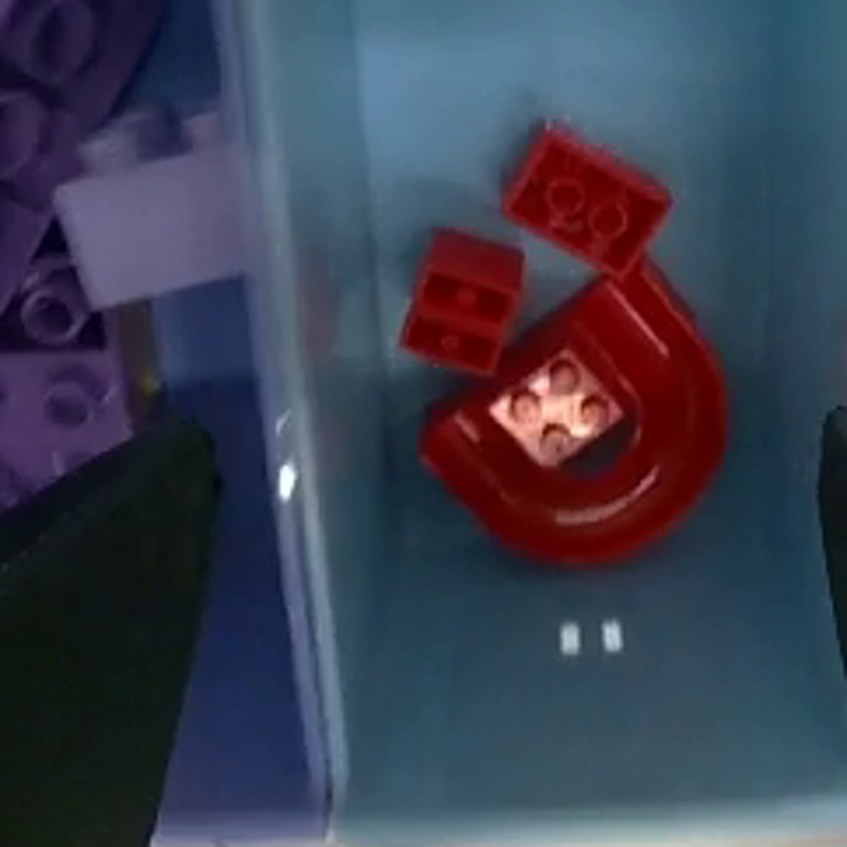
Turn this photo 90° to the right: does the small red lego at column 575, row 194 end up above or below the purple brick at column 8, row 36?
Below

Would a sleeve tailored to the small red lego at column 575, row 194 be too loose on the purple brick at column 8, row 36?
No

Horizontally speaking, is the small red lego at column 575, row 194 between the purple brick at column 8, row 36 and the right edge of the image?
Yes

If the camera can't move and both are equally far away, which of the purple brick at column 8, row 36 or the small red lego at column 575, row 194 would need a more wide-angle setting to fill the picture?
The purple brick

